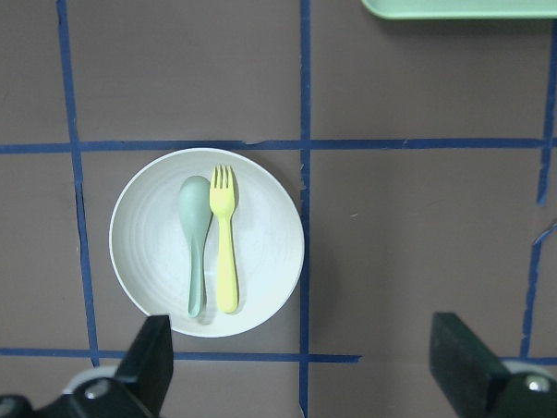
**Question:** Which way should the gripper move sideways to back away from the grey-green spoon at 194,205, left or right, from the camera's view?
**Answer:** Right.

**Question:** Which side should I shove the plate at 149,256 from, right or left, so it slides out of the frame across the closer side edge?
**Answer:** Right.

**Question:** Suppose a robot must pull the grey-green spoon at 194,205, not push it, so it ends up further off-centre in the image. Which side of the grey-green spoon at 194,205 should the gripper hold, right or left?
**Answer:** Left.

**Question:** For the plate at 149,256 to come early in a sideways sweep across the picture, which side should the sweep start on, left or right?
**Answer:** Left.

